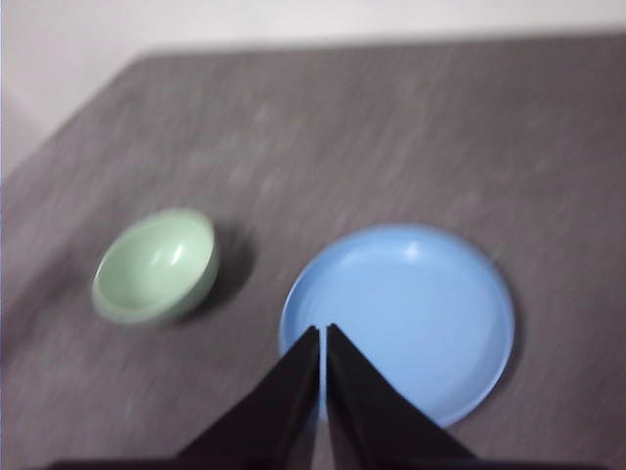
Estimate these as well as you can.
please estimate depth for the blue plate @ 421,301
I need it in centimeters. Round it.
Somewhere near 42 centimeters.

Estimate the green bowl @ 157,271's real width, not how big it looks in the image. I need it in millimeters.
I'd say 133 millimeters.

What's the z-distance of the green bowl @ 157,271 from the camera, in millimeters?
Roughly 519 millimeters from the viewpoint.

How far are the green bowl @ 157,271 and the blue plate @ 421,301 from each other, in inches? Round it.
Best guess: 12 inches.

